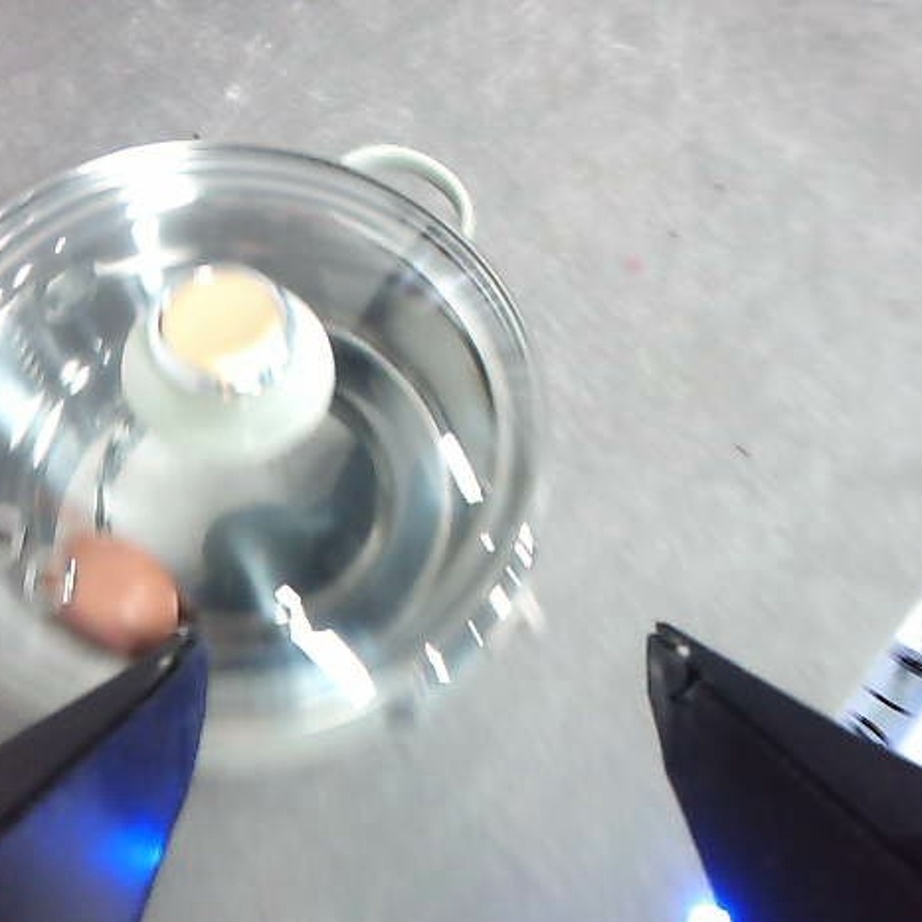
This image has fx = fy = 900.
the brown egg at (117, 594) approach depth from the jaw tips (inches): 7.6
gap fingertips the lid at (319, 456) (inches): 13.0
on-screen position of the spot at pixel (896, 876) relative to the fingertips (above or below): below
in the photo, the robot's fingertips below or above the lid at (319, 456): below
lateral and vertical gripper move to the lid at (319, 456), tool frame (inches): left 2.2, down 3.1
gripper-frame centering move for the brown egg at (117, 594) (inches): left 4.7, down 3.6
